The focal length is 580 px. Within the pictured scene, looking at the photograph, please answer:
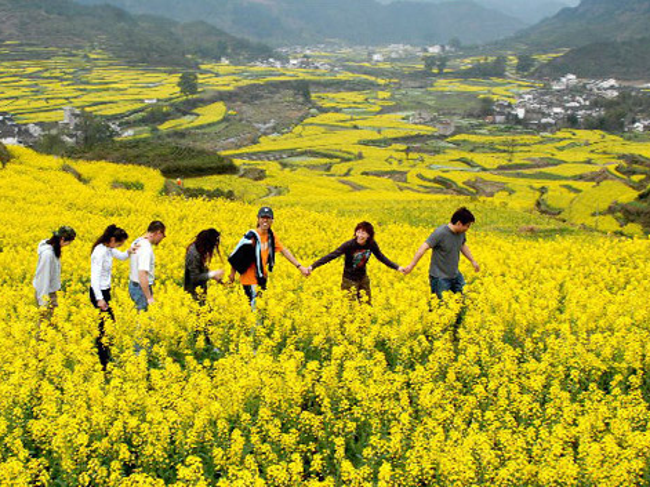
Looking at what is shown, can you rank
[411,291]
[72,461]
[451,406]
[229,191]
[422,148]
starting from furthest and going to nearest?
[422,148]
[229,191]
[411,291]
[451,406]
[72,461]

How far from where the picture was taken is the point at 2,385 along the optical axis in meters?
6.49

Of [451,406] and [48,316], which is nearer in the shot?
[451,406]

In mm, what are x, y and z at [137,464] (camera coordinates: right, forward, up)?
(-2002, 6061, -2356)

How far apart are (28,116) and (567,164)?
224ft

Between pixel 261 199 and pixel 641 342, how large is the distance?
25.6 m

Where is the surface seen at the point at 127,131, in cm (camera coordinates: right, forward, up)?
(-2684, 7720, 1521)

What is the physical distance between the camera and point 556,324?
946 centimetres

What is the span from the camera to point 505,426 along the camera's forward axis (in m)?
6.85

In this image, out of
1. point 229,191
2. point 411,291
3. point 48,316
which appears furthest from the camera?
point 229,191

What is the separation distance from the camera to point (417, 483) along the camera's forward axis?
19.0ft

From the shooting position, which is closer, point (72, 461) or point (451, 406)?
point (72, 461)

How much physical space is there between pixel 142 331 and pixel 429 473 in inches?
185

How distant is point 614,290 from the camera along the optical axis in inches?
498

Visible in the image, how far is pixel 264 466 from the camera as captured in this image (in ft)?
19.6

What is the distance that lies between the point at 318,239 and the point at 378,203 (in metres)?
14.2

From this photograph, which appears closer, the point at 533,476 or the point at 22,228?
the point at 533,476

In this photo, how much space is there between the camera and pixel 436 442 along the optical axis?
5.92m

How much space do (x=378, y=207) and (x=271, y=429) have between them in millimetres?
23516

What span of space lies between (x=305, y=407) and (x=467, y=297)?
4.56 metres

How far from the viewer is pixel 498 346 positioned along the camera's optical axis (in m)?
8.52

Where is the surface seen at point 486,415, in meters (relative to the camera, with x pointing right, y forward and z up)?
(1.79, 6.56, -1.92)

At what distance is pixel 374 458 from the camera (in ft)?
19.7
